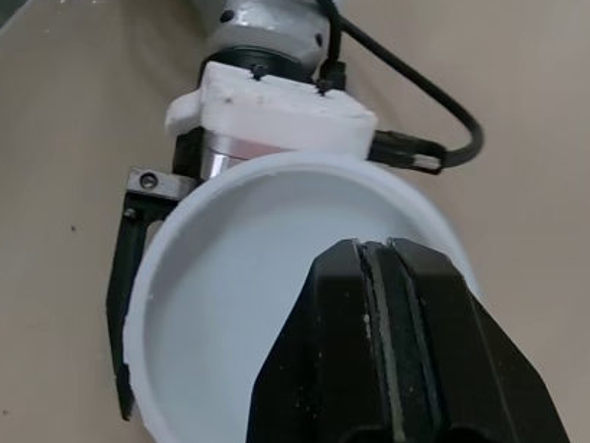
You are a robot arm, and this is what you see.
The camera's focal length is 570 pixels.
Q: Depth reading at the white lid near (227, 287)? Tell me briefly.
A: Close to 110 mm.
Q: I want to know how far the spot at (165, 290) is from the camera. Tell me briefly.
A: Somewhere near 107 mm.
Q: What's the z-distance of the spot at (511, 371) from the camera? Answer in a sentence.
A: Its depth is about 64 mm.
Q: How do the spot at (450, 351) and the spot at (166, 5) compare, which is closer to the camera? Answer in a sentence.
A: The closer one is the spot at (450, 351).
